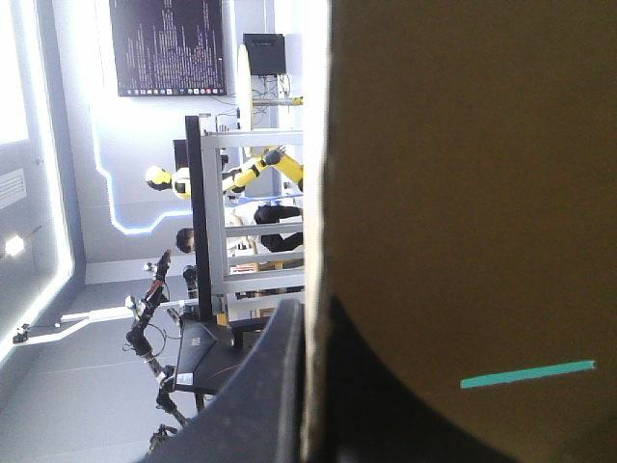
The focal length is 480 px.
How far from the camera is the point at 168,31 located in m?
4.524

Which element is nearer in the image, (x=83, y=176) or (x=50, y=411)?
(x=50, y=411)

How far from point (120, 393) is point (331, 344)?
3939 mm

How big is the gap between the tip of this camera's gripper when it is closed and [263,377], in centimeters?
4.0

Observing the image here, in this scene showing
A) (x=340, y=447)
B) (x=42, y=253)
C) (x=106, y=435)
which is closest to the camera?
(x=340, y=447)

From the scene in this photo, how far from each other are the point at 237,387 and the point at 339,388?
17 millimetres

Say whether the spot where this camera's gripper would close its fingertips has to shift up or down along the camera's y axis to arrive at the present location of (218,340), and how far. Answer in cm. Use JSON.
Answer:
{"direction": "down", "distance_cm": 39.2}

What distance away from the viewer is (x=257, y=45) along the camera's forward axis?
14.118ft

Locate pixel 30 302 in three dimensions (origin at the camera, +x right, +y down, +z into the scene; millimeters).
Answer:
(-2403, 830, 4222)

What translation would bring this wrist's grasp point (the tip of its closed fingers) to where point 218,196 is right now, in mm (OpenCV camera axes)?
(-248, -64, 1238)

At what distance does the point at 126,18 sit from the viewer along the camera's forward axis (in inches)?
175.29

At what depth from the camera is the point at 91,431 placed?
3.210m

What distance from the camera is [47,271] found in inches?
176.07

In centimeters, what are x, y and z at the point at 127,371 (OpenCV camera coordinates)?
(-137.8, 128.0, 374.5)

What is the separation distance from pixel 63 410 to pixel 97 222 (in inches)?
79.98

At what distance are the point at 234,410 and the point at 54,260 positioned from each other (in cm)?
510.3

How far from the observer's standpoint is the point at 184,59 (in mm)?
4607

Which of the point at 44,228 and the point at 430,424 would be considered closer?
the point at 430,424

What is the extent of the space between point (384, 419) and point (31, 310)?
488.1 centimetres

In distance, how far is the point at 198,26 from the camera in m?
4.551

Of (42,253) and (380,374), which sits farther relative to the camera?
(42,253)

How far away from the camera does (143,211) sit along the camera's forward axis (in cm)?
493.5

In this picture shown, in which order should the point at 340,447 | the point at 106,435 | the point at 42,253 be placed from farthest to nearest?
the point at 42,253 > the point at 106,435 > the point at 340,447

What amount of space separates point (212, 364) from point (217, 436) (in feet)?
4.945

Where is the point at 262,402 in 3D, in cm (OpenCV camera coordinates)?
(-0.6, 3.0, 7.3)

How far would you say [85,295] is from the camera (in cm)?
481.5

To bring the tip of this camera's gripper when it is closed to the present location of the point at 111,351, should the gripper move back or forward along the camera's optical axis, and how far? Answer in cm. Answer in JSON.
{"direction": "forward", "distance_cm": 382.7}
